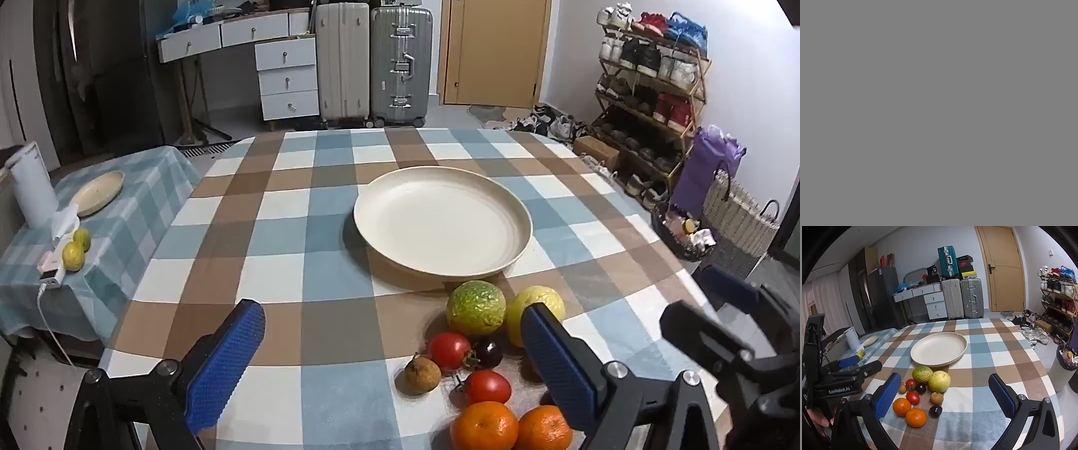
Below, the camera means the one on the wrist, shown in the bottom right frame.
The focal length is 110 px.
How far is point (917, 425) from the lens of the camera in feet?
0.48

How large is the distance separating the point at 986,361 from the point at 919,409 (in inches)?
8.79

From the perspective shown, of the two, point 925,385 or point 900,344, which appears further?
point 900,344

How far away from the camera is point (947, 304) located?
173.4 cm

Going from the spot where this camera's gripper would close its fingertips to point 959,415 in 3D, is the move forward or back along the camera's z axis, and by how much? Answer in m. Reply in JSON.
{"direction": "forward", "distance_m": 0.046}

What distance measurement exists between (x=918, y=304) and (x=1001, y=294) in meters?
1.87

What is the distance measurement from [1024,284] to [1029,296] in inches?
10.96

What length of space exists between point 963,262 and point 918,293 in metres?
0.98

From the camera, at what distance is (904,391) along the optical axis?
0.766ft

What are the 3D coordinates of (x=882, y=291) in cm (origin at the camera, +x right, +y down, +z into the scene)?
(-126.0, -109.3, 166.4)

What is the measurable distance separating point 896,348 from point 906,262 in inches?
92.26

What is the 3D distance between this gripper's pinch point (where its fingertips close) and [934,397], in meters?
0.10

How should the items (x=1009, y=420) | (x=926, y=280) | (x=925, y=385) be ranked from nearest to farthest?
(x=1009, y=420), (x=925, y=385), (x=926, y=280)

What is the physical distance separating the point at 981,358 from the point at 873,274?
2477 millimetres

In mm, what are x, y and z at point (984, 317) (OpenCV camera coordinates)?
(762, -532, 1878)

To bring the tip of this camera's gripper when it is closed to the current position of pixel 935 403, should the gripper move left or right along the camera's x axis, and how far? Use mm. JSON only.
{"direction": "left", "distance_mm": 22}

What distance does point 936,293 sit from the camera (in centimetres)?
165.2

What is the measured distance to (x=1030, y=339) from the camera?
89.3cm

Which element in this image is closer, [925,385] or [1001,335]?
[925,385]

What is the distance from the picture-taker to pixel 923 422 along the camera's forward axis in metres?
0.15

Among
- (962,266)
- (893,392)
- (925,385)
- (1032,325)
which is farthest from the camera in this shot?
(962,266)

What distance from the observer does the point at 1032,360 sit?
0.24 m

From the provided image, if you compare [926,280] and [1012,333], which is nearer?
[1012,333]

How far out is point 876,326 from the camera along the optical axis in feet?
7.44

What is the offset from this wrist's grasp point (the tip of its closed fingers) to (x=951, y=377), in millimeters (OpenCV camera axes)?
(16, 48, 138)

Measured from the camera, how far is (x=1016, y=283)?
63.81 inches

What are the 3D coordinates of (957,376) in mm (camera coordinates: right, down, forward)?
(34, 82, 266)
